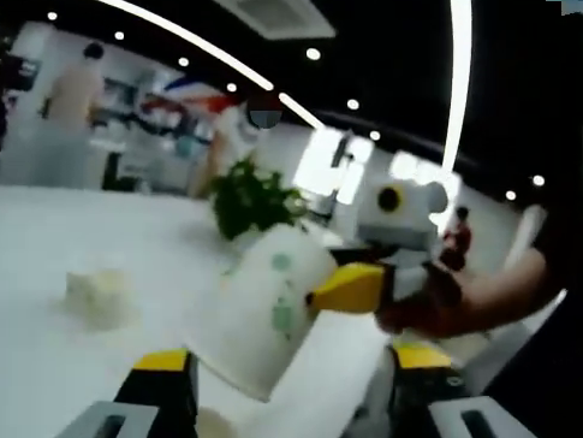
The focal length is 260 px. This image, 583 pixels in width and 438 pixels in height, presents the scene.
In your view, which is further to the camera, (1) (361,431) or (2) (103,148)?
(2) (103,148)

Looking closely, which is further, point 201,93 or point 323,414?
point 201,93

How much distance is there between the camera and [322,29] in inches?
77.03

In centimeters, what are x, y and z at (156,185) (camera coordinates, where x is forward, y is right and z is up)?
(249.2, -145.3, 38.2)

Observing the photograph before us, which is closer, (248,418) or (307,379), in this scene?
(248,418)

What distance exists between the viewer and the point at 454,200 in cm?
424.8

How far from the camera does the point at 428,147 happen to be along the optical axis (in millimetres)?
4010

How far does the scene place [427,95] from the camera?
117.40 inches

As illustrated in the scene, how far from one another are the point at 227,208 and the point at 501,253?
5.117m

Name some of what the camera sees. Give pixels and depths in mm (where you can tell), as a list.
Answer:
- green plant (255, 200): 773 mm
- white desk (5, 315)

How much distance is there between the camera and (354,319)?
2.342ft

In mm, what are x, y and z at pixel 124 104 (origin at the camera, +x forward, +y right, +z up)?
(3704, -3093, 2234)

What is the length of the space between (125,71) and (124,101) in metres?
0.616

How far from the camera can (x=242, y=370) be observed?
9.0 centimetres

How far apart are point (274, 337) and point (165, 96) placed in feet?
18.016

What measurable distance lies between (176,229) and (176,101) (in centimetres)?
476.7

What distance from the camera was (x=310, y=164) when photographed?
5530mm

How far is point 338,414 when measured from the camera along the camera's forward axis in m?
0.331
